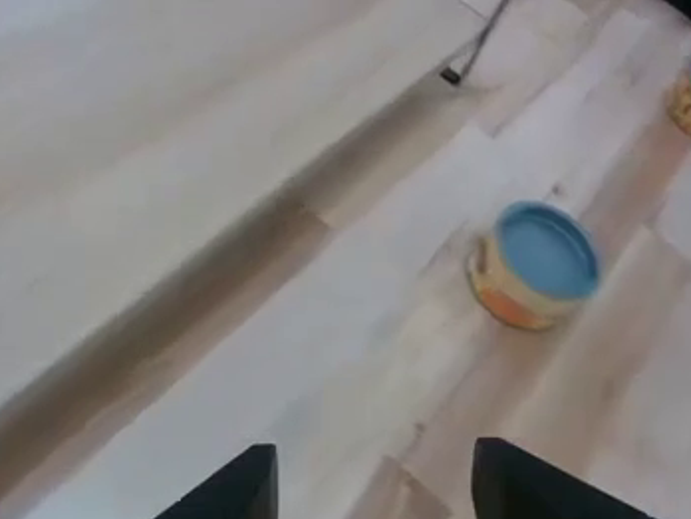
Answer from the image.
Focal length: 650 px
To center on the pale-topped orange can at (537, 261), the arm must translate right.
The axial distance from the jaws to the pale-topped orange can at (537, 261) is 247 mm.
